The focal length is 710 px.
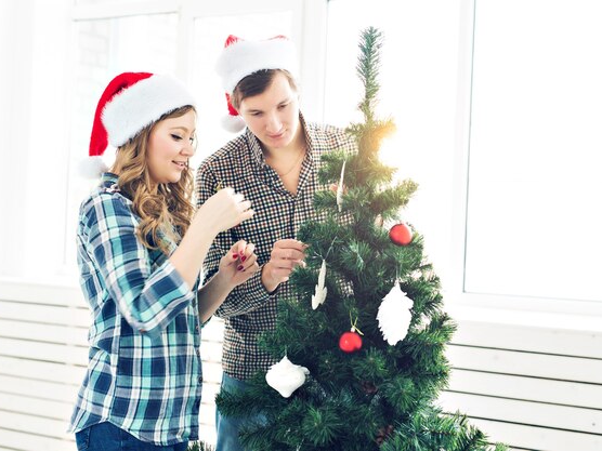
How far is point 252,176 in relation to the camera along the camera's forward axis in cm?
176

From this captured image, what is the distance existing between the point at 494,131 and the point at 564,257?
0.53 meters

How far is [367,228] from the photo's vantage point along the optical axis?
4.30 feet

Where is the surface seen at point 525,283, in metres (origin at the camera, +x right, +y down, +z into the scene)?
(0.82, 0.21, 2.57)

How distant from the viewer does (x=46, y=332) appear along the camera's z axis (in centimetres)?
304

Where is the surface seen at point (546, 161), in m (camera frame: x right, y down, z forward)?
(0.89, -0.23, 2.56)

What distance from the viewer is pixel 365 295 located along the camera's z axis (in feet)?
4.30

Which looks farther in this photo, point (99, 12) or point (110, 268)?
point (99, 12)

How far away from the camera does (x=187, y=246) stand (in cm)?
136

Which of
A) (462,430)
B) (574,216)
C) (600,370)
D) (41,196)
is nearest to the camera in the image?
(462,430)

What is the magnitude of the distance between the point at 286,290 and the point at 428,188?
1172 millimetres

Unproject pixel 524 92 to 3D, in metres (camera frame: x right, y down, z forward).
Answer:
(0.82, -0.49, 2.60)

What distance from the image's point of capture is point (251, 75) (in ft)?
5.66

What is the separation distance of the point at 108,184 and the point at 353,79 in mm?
1609

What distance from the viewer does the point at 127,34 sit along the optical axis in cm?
346

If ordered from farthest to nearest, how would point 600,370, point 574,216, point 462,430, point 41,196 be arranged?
1. point 41,196
2. point 574,216
3. point 600,370
4. point 462,430

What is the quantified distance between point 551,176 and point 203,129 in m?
1.50

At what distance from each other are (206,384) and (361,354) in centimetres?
160

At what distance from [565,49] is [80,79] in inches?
91.3

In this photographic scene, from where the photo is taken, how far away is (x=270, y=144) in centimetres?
171

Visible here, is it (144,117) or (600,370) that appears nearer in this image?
(144,117)

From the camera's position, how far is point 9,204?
344 centimetres

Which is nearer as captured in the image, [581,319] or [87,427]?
[87,427]
